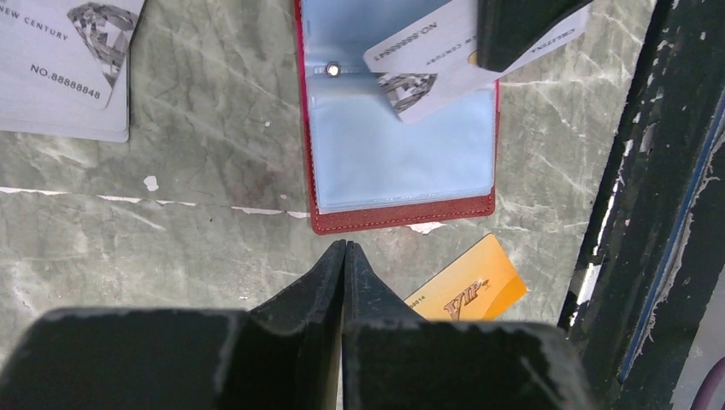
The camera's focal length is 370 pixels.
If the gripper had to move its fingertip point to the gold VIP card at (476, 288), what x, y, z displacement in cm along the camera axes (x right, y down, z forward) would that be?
(7.8, 3.3, 8.0)

